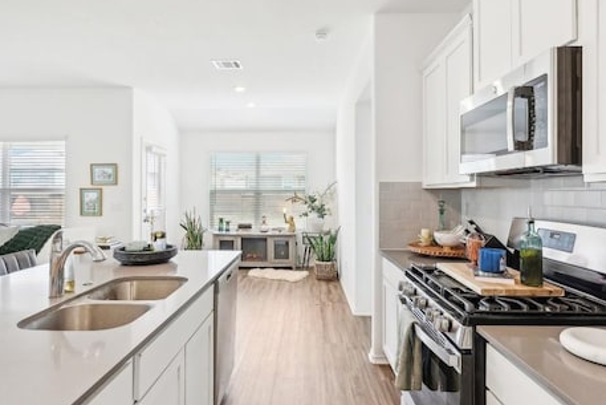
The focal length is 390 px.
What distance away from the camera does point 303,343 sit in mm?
3394

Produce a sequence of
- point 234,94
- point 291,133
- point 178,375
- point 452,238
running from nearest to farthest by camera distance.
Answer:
1. point 178,375
2. point 452,238
3. point 234,94
4. point 291,133

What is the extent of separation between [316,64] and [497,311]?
3.33m

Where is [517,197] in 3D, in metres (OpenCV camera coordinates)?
(1.18, -0.03, 2.18)

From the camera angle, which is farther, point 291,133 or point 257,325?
point 291,133

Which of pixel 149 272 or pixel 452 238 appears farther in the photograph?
pixel 452 238

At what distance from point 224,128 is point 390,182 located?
4633 millimetres

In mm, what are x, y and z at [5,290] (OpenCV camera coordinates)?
(-1286, 377, 1670)

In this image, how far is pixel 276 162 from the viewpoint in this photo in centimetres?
705

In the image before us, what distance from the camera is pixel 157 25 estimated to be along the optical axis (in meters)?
3.10

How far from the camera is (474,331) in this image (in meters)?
1.29

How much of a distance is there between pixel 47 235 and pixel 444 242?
413cm

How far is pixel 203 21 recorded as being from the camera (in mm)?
3025

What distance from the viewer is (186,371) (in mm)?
1638

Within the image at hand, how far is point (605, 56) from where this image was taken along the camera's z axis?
1157mm

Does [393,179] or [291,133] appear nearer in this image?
[393,179]

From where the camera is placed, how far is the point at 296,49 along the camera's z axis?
3.64 metres

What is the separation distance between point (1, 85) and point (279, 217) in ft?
14.4

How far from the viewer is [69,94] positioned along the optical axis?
487 cm

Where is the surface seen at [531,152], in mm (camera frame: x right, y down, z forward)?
(818, -183, 1416)

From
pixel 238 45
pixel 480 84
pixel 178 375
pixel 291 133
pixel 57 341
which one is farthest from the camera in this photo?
pixel 291 133

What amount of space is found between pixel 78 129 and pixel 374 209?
13.2 ft

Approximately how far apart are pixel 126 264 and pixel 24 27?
7.68 ft
